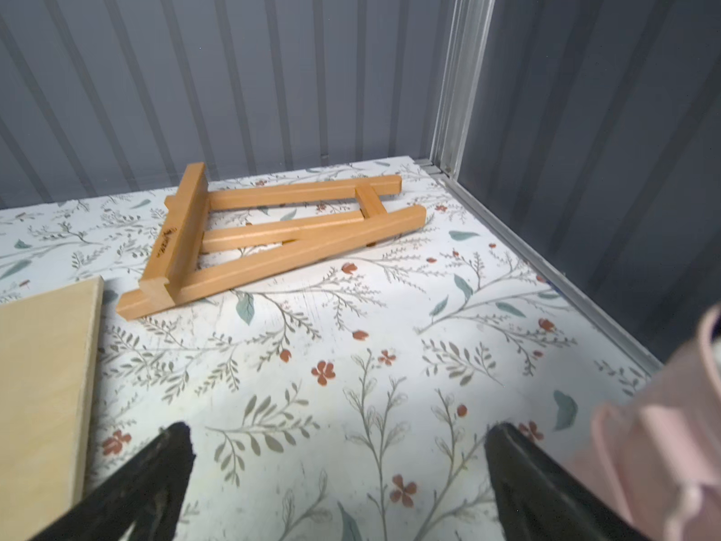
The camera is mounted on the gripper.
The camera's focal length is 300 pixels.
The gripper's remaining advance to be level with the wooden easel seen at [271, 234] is 23.3 cm.
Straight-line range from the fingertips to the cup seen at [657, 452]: 8.9 cm.
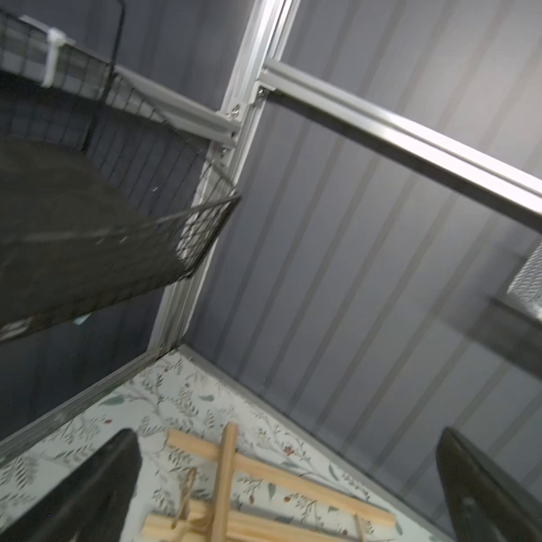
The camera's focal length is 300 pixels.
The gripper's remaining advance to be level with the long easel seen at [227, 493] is 13.5 cm.
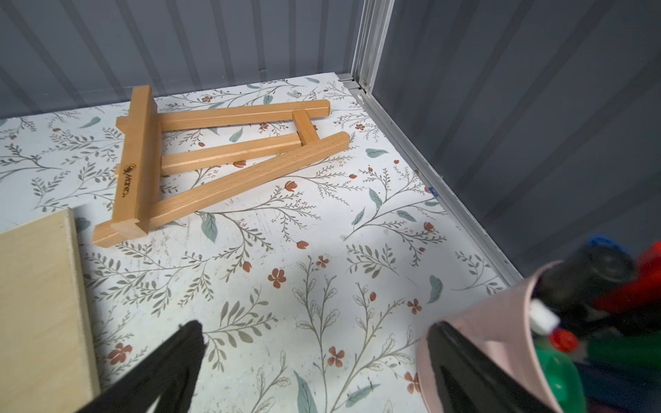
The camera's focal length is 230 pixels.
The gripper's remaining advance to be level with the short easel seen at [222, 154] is 21.6 cm.
